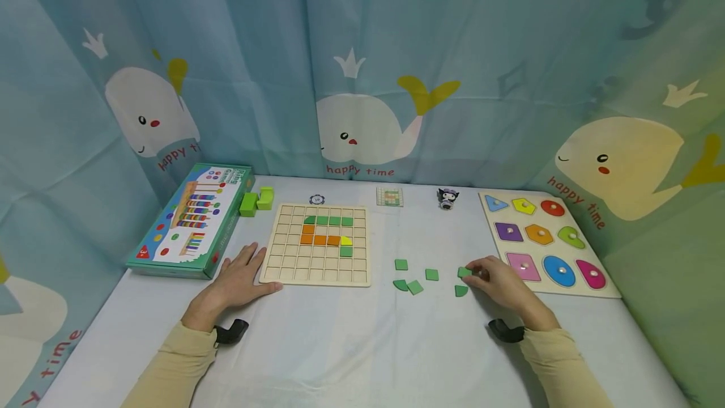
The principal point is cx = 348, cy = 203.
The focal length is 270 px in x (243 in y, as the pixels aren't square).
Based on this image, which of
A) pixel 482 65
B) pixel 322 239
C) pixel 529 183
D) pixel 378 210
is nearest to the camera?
pixel 482 65

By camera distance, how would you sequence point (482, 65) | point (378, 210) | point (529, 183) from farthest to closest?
point (529, 183), point (378, 210), point (482, 65)

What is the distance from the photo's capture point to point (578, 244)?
63.1cm

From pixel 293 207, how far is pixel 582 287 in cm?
65.4

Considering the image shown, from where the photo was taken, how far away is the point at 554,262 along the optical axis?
1.951 ft

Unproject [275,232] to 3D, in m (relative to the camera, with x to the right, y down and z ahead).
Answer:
(-0.167, 0.074, 0.611)

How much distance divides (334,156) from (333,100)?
167 mm

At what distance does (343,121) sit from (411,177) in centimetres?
26.5

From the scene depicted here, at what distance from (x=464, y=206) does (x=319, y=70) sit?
497mm

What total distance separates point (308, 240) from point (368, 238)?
0.441 ft

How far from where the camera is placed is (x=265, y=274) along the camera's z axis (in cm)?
54.1

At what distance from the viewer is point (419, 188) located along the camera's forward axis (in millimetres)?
743

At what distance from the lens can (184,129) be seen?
0.713 meters

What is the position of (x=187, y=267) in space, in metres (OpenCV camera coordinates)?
(-0.300, 0.132, 0.499)

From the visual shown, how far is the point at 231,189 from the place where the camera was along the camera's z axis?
63.7cm

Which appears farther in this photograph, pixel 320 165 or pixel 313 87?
pixel 320 165

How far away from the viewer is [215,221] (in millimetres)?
569

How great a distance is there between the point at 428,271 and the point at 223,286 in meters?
0.396

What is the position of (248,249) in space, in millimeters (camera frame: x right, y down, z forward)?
(-211, 106, 562)

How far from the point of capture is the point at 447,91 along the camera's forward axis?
521 mm

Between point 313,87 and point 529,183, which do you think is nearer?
point 313,87

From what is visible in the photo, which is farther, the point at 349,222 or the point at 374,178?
the point at 374,178

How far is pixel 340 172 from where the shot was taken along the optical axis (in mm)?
716
